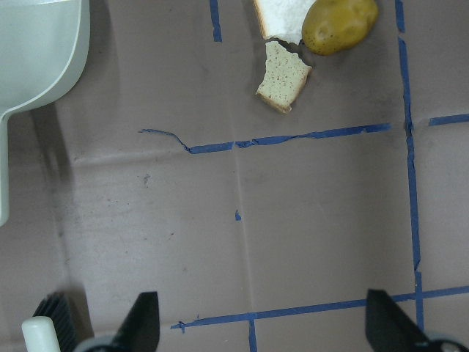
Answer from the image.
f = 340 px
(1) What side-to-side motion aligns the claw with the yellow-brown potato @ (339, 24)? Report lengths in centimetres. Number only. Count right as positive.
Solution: 10.5
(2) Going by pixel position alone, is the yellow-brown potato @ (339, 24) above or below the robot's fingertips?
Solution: Above.
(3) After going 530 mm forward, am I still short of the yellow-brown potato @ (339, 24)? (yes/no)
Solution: No.
